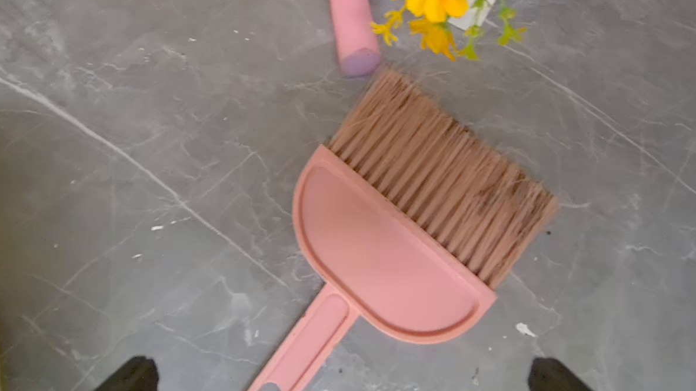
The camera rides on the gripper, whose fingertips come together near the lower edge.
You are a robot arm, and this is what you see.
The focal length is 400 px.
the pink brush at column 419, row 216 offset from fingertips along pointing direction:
121 millimeters.
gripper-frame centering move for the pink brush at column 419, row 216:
Right: 50 millimeters, down: 40 millimeters.
